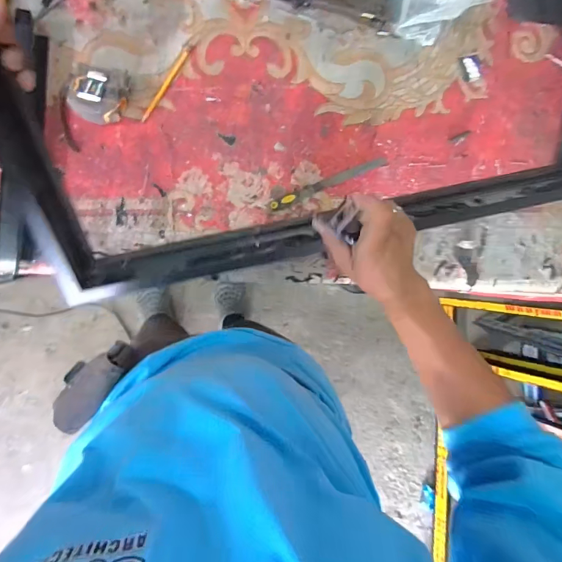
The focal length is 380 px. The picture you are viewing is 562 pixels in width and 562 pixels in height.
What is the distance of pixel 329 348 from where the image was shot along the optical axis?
1516 millimetres

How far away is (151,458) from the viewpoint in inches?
12.38

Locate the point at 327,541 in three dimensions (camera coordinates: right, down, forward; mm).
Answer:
(26, 149, 240)

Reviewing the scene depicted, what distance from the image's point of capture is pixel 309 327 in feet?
4.845

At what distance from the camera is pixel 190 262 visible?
1.467 feet

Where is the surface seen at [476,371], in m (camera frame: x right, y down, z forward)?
(0.198, 0.089, 0.410)

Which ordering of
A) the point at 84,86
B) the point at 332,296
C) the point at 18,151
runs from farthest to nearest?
the point at 332,296, the point at 84,86, the point at 18,151

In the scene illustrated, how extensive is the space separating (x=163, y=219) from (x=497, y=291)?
2.000 ft

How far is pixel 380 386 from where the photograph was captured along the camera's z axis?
1.512m

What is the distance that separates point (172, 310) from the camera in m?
1.349

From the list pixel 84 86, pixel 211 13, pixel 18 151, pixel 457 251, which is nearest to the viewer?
pixel 18 151

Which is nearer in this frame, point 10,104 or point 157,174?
point 10,104

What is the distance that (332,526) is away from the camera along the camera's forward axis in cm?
25.6

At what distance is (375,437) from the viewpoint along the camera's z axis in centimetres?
153.7

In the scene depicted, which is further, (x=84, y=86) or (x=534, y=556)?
(x=84, y=86)

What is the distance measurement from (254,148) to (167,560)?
21.70 inches

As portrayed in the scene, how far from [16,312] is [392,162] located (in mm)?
1274

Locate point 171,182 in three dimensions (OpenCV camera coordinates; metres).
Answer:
(-0.184, -0.167, 0.607)

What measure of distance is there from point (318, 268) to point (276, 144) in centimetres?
22.6

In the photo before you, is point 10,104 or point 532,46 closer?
point 10,104

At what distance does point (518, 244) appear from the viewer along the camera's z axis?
0.724 meters

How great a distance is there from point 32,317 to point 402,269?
1.306m

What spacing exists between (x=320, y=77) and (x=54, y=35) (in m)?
0.446
